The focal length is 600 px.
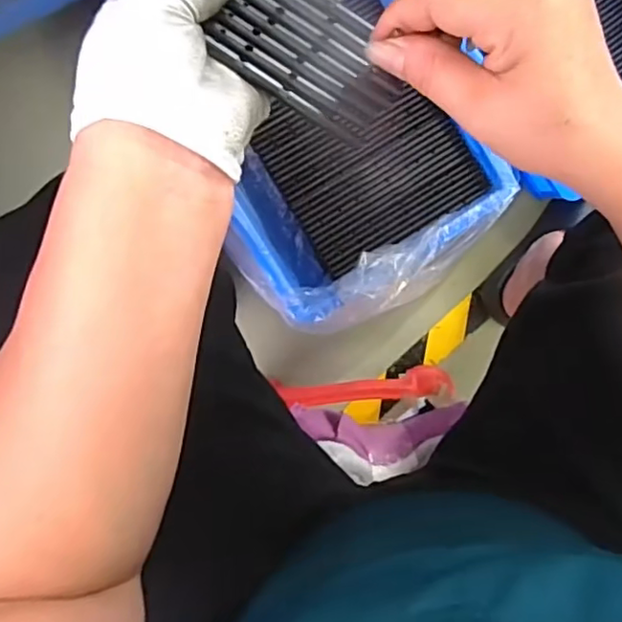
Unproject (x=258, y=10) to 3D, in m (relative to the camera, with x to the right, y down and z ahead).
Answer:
(-0.024, -0.144, 0.269)

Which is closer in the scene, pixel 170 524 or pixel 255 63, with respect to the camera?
pixel 255 63

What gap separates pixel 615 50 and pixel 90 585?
2.804 ft

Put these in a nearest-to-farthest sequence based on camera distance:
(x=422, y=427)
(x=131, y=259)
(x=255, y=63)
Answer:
(x=131, y=259), (x=255, y=63), (x=422, y=427)

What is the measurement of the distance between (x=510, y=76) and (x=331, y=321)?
48.9cm

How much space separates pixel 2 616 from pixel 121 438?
75mm

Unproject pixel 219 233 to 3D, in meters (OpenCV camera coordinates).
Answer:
(-0.038, -0.036, 0.270)

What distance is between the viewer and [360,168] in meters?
0.70

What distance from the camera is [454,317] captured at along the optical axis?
0.80 meters

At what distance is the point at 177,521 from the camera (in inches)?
14.92

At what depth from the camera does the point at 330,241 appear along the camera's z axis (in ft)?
2.37

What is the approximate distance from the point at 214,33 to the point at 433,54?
0.10 m

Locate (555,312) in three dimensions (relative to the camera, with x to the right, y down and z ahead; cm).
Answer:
(18.9, -0.1, 44.2)

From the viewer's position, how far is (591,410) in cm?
43.0

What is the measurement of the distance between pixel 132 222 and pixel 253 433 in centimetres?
21.1

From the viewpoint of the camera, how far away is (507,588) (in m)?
0.26

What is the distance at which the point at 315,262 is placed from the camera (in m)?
0.79

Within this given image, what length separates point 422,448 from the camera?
1.865 feet

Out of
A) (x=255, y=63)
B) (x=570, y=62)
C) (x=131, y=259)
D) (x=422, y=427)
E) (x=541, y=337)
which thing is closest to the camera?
(x=570, y=62)

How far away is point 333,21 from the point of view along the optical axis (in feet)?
0.89

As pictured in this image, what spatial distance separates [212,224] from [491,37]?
14.0 cm

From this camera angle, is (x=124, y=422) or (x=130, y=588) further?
(x=130, y=588)

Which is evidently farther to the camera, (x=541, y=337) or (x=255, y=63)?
(x=541, y=337)
